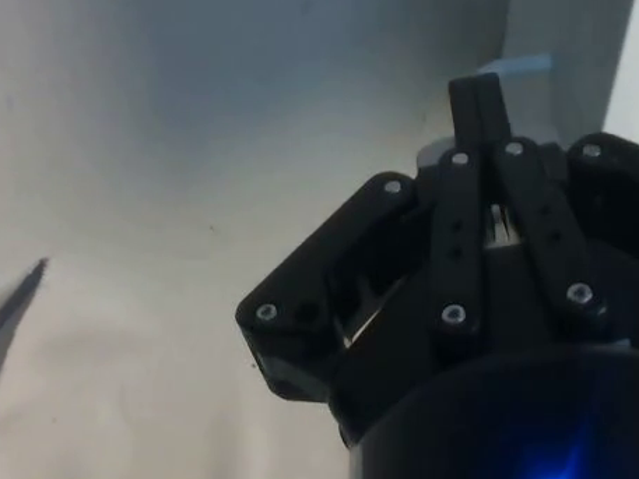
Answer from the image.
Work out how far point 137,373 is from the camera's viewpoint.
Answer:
Roughly 0.601 metres
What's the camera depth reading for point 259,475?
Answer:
Roughly 0.731 metres
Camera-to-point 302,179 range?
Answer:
Roughly 0.569 metres
